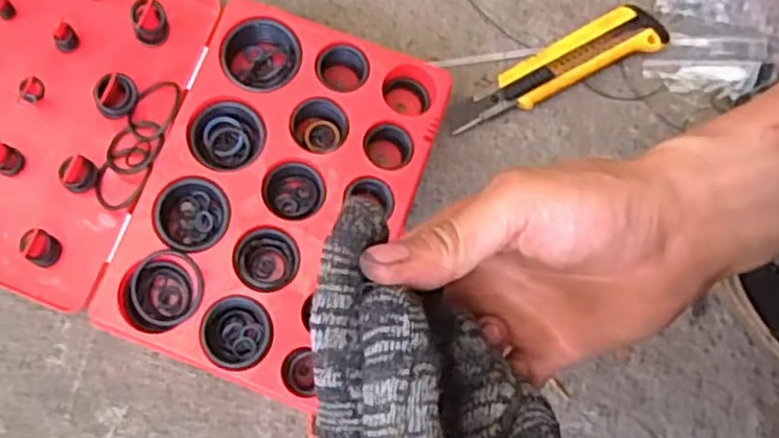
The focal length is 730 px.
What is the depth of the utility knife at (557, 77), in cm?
51.5
